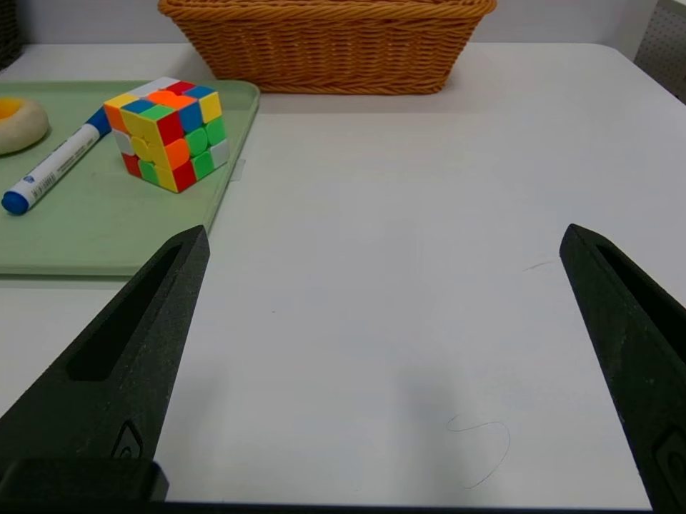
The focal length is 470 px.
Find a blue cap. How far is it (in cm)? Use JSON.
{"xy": [13, 202], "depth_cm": 29.9}
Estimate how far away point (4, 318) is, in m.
0.244
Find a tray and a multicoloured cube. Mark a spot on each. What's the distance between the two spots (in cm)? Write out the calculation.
Tray: pixel (90, 233), depth: about 29.3 cm
Multicoloured cube: pixel (166, 115), depth: about 29.1 cm
Gap across the image: about 8.9 cm
Depth gap = 29.3 - 29.1 = 0.2 cm
Distance = sqrt(gap across the image^2 + depth gap^2) = sqrt(8.9^2 + 0.2^2) = 8.9 cm
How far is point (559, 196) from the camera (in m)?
0.323
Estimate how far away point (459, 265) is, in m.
0.271
